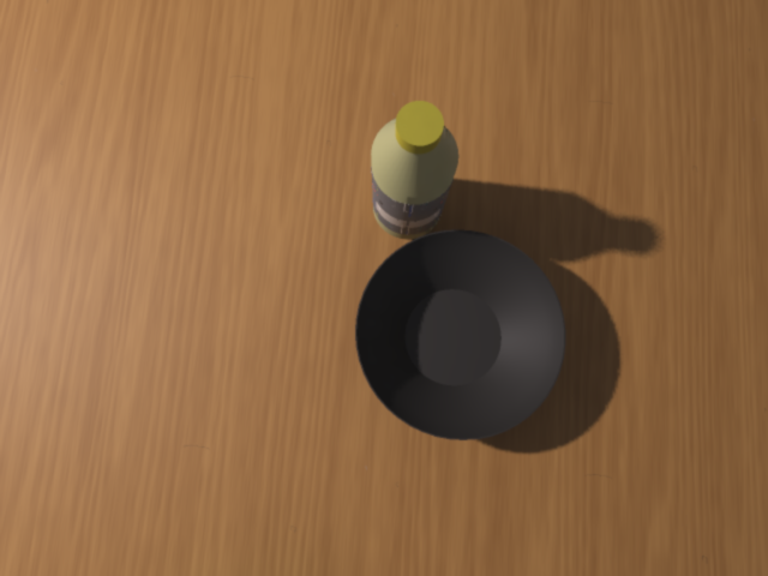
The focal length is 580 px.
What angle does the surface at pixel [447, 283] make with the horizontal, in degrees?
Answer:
43
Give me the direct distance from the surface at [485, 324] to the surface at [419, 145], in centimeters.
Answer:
19.6
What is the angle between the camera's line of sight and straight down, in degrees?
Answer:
10
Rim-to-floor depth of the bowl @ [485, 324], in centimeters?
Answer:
4.5
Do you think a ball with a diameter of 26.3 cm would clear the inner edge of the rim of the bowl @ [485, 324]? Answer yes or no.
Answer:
no
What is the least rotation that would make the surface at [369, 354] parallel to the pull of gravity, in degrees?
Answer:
38
